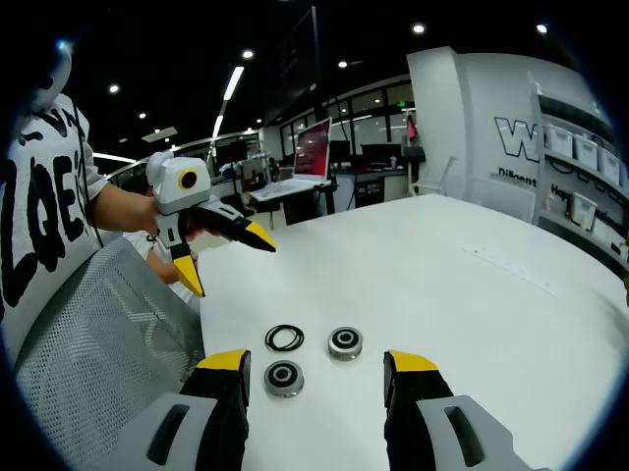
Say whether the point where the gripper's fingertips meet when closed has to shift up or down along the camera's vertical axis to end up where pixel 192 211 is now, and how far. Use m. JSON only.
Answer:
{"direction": "up", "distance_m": 0.113}

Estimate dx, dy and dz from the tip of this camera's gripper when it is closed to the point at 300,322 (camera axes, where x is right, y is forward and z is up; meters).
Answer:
(-0.027, 0.158, -0.041)

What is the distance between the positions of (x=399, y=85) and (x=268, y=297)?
3750 millimetres

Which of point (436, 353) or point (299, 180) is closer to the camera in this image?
point (436, 353)

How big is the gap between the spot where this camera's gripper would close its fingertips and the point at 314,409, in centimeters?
10.6

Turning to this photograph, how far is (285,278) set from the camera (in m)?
0.391

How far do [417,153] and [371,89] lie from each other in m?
1.897

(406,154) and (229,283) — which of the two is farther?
(406,154)

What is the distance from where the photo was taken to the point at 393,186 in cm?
221.0

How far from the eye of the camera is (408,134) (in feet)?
6.682

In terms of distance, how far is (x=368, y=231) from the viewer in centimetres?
57.7

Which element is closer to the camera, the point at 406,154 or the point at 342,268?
the point at 342,268

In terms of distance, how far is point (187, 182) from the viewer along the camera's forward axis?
195 millimetres

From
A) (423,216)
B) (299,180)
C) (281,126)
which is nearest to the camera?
(423,216)

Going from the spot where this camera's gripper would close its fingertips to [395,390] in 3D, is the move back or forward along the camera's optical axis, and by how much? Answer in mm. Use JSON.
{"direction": "back", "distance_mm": 59}

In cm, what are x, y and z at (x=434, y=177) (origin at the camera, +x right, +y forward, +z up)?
(136.1, 200.8, 84.3)

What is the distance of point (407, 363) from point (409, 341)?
17.7cm

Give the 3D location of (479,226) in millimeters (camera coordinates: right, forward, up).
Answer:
(568, 561, 84)

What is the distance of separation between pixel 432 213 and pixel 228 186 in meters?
3.397

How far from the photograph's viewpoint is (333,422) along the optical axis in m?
0.149

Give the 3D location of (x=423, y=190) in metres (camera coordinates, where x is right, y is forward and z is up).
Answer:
(1.185, 2.031, 0.662)

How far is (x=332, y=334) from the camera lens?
0.783ft

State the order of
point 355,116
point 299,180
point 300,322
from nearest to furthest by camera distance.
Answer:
point 300,322, point 299,180, point 355,116

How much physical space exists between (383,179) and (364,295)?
2098mm

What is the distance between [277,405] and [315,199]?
7.420ft

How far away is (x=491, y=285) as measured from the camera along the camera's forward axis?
11.52 inches

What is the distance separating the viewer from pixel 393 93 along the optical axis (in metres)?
2.577
